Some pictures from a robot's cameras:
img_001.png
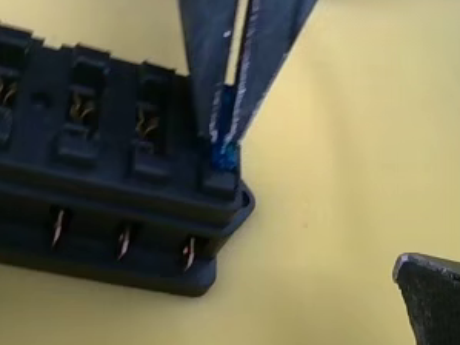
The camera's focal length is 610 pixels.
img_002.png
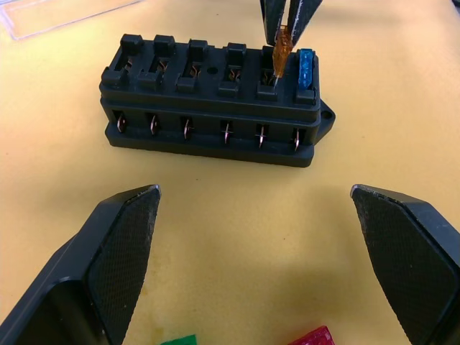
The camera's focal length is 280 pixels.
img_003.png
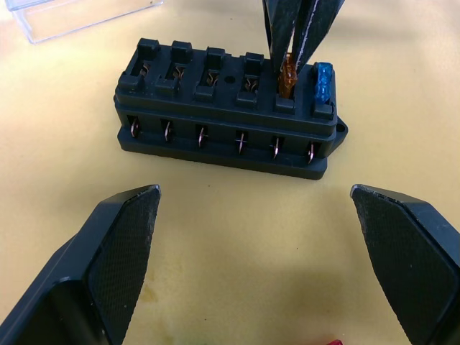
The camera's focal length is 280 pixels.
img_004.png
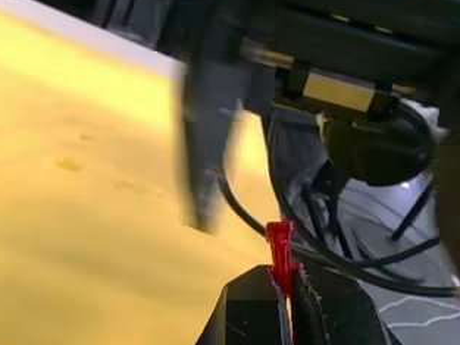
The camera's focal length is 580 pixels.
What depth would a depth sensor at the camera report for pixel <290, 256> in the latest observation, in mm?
90 mm
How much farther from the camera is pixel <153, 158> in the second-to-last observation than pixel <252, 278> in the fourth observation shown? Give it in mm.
46 mm
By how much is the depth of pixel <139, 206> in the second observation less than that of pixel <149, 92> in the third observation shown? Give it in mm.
32 mm
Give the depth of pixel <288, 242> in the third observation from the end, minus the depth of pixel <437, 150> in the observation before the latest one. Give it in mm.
-22 mm
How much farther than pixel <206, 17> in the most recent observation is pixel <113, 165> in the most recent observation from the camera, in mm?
269 mm
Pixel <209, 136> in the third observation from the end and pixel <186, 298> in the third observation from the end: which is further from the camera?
Pixel <209, 136> in the third observation from the end
